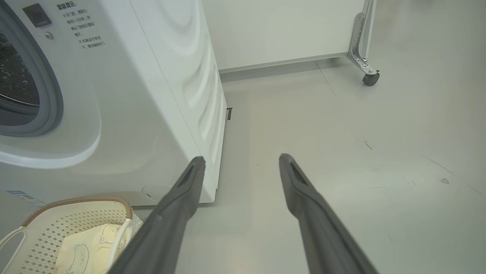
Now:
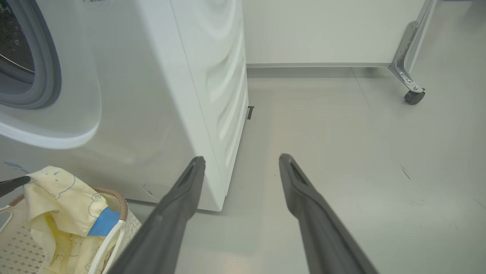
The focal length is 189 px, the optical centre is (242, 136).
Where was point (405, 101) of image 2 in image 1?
[364, 84]
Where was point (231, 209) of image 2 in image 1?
[223, 199]
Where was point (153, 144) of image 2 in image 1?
[146, 149]
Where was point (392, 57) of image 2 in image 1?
[348, 46]
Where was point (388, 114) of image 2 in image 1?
[350, 97]
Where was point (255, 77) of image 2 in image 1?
[229, 80]
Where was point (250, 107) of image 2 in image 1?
[229, 109]
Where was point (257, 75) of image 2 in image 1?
[231, 78]
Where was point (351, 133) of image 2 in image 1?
[319, 119]
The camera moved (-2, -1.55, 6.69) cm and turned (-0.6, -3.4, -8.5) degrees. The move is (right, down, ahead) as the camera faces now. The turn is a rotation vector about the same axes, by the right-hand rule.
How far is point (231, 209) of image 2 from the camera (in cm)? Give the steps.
Same point in image 1: (223, 199)
Lens distortion: small
Without the rotation = (223, 199) rotated by (0.6, 3.4, 8.5) degrees = (225, 194)
Disparity in y = 194 − 209 = -15 px
Pixels from centre = 194 − 136 = 58 px
Depth = (focal length × move down − pixels from centre × move ahead) ÷ disparity = (189 × (-1.55) − 58 × 6.69) ÷ (-15) = (-292.95 − 388.02) ÷ (-15) = -680.97 ÷ (-15) = 45.4 cm
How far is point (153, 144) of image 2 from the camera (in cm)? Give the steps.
Same point in image 1: (146, 149)
Lens distortion: small
Without the rotation = (146, 149) rotated by (0.6, 3.4, 8.5) degrees = (159, 134)
Disparity in y = 134 − 144 = -10 px
Pixels from centre = 134 − 136 = -2 px
Depth = (focal length × move down − pixels from centre × move ahead) ÷ disparity = (189 × (-1.55) − (-2) × 6.69) ÷ (-10) = (-292.95 − (-13.38)) ÷ (-10) = -279.57 ÷ (-10) = 28.0 cm
